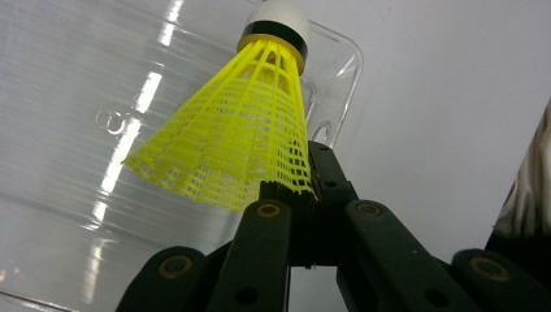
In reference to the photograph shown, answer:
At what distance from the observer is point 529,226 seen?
0.304 metres

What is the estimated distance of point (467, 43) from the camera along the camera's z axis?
210 mm

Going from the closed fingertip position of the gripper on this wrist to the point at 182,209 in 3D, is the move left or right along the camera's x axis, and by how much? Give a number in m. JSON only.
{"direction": "left", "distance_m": 0.074}

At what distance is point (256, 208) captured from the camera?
3.01 inches

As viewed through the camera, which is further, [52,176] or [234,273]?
[52,176]

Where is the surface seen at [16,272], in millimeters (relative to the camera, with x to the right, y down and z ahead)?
(-169, 76, 183)

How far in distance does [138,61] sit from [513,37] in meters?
0.276

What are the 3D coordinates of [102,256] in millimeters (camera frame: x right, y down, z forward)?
(-116, 68, 188)

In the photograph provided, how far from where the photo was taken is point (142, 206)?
7.46 inches

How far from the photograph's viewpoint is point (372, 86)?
20.4 cm

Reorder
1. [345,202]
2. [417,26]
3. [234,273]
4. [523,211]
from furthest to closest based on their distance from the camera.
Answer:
[523,211]
[417,26]
[345,202]
[234,273]

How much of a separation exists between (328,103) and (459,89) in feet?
0.339

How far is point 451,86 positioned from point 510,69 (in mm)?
50

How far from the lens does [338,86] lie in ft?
0.659

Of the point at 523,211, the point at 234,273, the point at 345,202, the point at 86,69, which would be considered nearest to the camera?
the point at 234,273

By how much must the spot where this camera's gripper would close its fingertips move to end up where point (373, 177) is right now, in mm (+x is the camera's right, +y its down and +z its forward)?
(63, 10, 96)

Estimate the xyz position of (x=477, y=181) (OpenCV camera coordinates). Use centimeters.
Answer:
(15.9, 2.0, 21.8)

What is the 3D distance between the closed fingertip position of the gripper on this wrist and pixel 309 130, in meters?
0.092

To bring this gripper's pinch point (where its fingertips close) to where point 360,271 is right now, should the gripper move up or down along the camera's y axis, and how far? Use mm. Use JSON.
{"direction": "down", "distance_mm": 21}

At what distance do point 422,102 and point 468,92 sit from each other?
3.8 centimetres

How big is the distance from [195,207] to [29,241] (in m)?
0.109

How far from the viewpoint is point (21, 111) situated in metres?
0.178

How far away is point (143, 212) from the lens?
19.0cm

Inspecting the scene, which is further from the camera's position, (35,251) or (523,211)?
(523,211)

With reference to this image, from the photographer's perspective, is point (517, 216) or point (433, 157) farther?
point (517, 216)

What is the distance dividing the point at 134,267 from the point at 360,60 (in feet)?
0.702

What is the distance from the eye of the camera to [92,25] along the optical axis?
18.1 centimetres
